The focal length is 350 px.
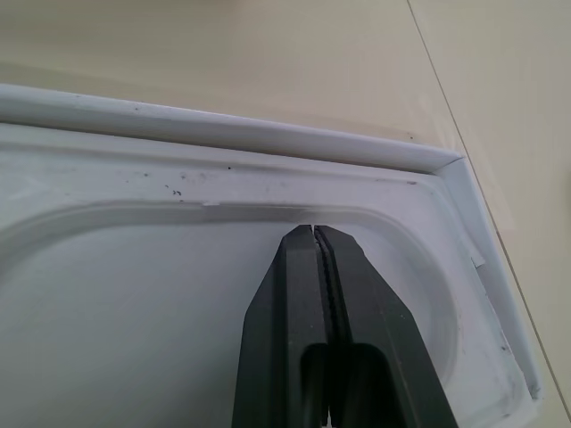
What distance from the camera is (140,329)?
0.079 meters

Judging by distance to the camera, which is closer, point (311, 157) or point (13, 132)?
point (13, 132)

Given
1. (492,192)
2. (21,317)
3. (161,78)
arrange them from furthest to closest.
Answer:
(492,192), (161,78), (21,317)

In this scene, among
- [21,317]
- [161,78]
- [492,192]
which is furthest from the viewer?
[492,192]

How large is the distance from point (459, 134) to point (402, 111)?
4.7 centimetres

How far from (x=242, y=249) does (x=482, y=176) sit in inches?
6.01

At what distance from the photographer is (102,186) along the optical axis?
7.8 cm

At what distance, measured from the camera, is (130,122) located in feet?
0.279

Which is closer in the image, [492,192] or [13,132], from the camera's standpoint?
[13,132]

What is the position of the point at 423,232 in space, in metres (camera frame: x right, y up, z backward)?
(0.050, -0.007, -0.124)

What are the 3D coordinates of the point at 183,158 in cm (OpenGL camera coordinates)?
(-2.5, 1.4, -8.9)

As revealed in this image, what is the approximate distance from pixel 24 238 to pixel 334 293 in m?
0.063

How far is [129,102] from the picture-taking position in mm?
85

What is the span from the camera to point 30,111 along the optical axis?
0.249ft

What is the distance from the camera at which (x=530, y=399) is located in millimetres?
115

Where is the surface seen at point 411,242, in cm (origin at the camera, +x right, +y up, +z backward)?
(4.5, -1.0, -12.1)

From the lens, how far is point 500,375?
0.116 meters

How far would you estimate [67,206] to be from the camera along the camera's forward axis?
7.4 centimetres

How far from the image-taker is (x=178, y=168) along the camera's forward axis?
0.088m

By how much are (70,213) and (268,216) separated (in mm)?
47

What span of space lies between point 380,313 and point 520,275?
0.470 ft

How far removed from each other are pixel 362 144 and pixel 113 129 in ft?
0.251

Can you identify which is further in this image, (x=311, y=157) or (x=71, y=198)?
(x=311, y=157)
